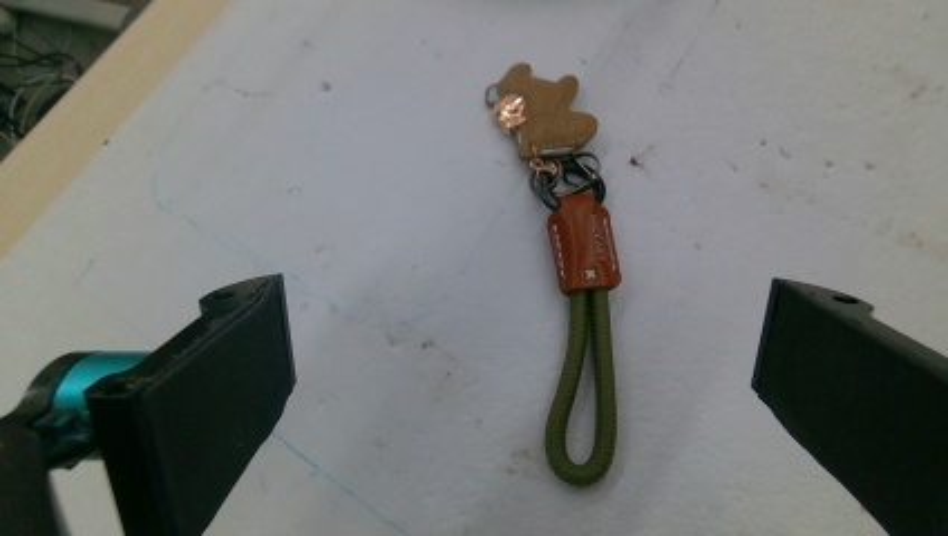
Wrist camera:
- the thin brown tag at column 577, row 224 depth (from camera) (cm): 18
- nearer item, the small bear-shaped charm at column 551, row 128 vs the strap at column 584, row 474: strap
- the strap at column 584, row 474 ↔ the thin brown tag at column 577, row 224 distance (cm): 9
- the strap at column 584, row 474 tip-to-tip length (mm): 66
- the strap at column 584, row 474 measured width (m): 0.02
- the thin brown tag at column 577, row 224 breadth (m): 0.02
